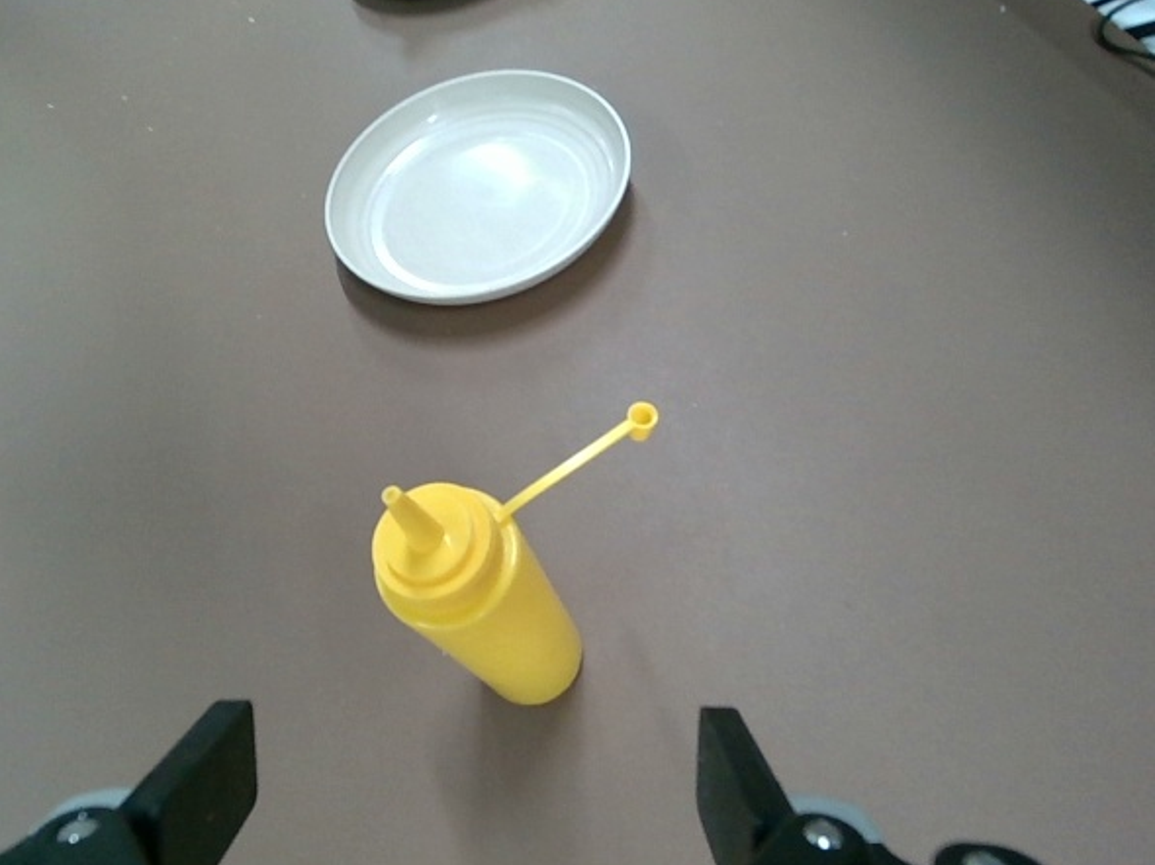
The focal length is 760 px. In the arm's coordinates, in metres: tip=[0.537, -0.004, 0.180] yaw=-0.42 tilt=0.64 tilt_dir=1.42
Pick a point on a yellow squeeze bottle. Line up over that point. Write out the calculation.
Yellow squeeze bottle: at (461, 576)
Going straight down, the gripper lands at: (591, 787)
Gap right in the image: about -0.016 m
Gap up in the image: about 0.046 m
Image right, in the arm's axes = (cos(yaw), sin(yaw)) = (cos(-0.42), sin(-0.42)) = (0.913, -0.408)
Image up, in the arm's axes = (-sin(yaw), cos(yaw)) = (0.408, 0.913)
Move = gap right * image right + gap up * image up = -0.016 * (0.913, -0.408) + 0.046 * (0.408, 0.913) = (0.004, 0.049) m
New position = tip + move = (0.537, -0.004) + (0.004, 0.049) = (0.541, 0.045) m
Distance to move = sqrt(0.004^2 + 0.049^2) = 0.049 m
Lined up to begin with (within 0.02 m)? 0.049 >= 0.02, so no
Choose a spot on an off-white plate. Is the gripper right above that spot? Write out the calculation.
Off-white plate: at (474, 190)
Going straight down, the gripper lands at: (591, 787)
Gap right in the image: about -0.058 m
Gap up in the image: about 0.361 m
Image right, in the arm's axes = (cos(yaw), sin(yaw)) = (cos(-0.42), sin(-0.42)) = (0.913, -0.408)
Image up, in the arm's axes = (-sin(yaw), cos(yaw)) = (0.408, 0.913)
Move = gap right * image right + gap up * image up = -0.058 * (0.913, -0.408) + 0.361 * (0.408, 0.913) = (0.094, 0.353) m
New position = tip + move = (0.537, -0.004) + (0.094, 0.353) = (0.631, 0.349) m
Distance to move = sqrt(0.094^2 + 0.353^2) = 0.365 m
Lined up (within 0.02 m)? 0.365 >= 0.02, so no
